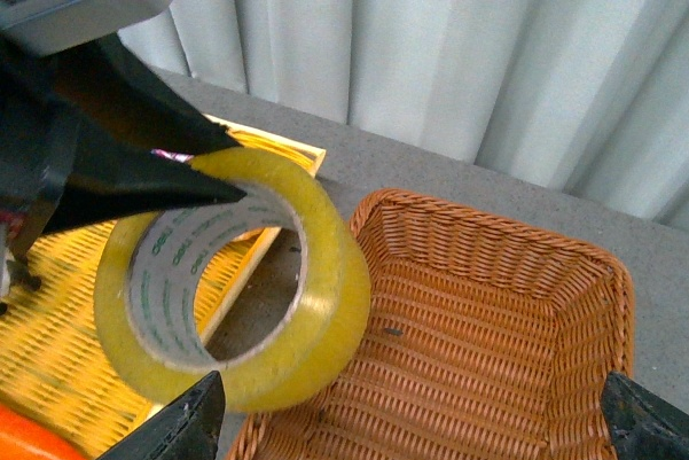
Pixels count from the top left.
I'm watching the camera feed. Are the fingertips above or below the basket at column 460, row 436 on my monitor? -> The fingertips appear above the basket at column 460, row 436 in the photo.
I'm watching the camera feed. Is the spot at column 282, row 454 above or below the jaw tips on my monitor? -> The spot at column 282, row 454 appears below the jaw tips in the photo.
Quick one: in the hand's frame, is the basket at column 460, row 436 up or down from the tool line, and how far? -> It's 0.207 meters down in the gripper's frame.
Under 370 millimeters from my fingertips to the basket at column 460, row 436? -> Yes
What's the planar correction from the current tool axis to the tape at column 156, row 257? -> It's 0.103 meters left and 0.023 meters down in the gripper's frame.
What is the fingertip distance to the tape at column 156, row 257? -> I estimate 0.149 meters.
